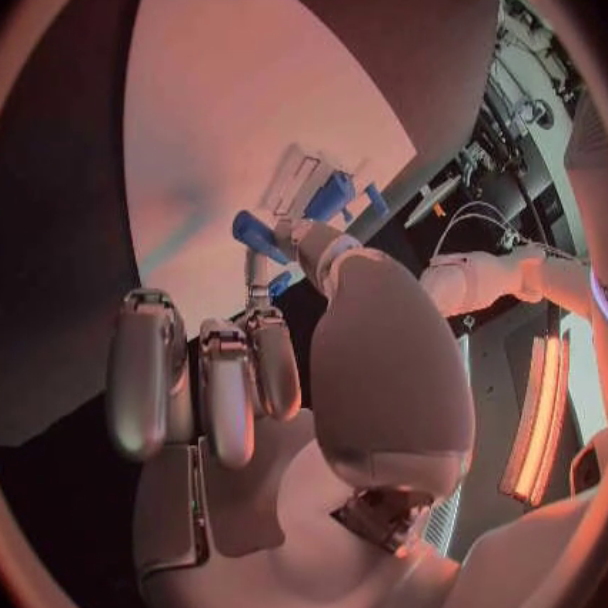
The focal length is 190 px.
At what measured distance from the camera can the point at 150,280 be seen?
12.9cm

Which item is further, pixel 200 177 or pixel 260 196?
pixel 260 196

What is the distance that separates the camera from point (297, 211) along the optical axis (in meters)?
0.177

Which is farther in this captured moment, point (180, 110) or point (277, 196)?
point (277, 196)

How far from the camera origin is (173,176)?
0.269 feet

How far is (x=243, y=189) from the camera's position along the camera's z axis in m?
0.129

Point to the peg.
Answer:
(260, 229)

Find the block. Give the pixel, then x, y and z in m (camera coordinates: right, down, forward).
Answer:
(330,196), at (0.024, -0.075, 0.157)

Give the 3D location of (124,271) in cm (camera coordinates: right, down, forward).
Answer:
(-13.2, -1.9, 10.4)

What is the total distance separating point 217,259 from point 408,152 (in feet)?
1.023

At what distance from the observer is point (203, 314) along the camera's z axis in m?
0.264

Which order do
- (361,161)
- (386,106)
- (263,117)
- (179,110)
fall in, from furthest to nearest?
(361,161) → (386,106) → (263,117) → (179,110)

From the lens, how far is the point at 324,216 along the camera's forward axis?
174mm

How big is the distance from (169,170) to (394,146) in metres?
0.257

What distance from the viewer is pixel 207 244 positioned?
0.503 feet

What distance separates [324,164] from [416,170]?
1.188 feet

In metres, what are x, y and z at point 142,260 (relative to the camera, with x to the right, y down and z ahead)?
(-0.117, -0.025, 0.108)

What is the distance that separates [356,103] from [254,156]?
0.087 m

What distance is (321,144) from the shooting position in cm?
13.7
